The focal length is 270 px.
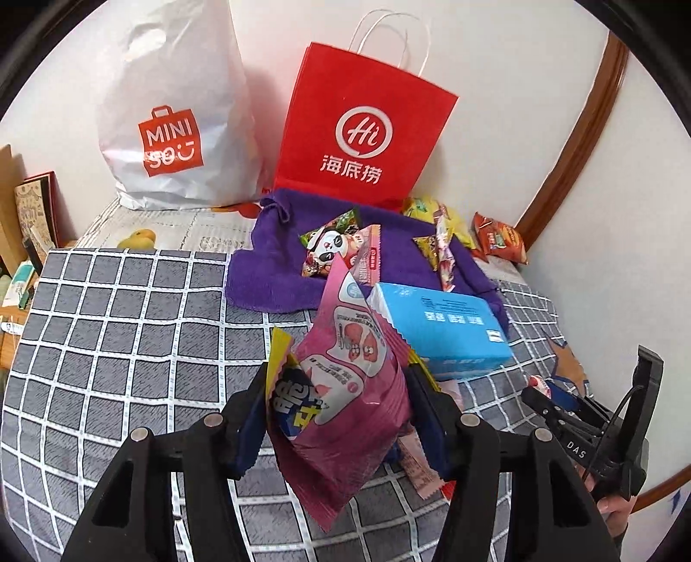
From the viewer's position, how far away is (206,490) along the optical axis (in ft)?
0.151

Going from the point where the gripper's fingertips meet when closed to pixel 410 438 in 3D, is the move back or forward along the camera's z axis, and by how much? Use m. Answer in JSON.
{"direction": "forward", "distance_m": 0.059}

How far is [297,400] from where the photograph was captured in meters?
0.093

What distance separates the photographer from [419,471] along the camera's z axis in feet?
0.567

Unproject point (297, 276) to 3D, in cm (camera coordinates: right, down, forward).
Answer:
(-4.1, -2.3, 24.8)

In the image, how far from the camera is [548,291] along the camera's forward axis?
57.4cm

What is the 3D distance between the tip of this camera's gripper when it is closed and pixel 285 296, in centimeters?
13.2

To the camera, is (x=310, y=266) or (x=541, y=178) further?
(x=541, y=178)

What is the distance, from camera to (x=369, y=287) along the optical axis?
0.884 ft

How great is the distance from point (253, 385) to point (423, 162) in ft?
1.341

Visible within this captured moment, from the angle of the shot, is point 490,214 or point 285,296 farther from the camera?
point 490,214

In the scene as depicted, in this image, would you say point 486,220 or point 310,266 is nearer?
point 310,266

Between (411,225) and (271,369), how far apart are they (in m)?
0.414

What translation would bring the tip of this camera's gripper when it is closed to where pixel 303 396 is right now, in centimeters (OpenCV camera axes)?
(-1.3, 0.1, -3.8)

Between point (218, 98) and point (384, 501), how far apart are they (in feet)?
1.425

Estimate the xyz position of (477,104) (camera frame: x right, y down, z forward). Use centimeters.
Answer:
(27.9, -40.0, 37.8)

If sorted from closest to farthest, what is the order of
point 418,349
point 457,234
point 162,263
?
point 418,349
point 162,263
point 457,234

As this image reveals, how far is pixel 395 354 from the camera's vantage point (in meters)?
0.108

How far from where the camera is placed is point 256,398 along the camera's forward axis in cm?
8.7

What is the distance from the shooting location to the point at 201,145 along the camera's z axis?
0.859 feet

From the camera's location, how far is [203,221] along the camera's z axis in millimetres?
322

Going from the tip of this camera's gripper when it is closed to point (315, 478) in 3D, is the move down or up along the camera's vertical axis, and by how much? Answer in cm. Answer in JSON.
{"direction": "down", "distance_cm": 3.8}

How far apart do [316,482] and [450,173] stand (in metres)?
0.606

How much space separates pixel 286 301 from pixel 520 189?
685 millimetres

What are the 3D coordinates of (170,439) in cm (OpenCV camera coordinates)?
(-5.5, 4.5, 6.4)

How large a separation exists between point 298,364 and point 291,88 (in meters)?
0.448

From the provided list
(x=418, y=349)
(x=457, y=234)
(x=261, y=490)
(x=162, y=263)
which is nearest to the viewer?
(x=261, y=490)
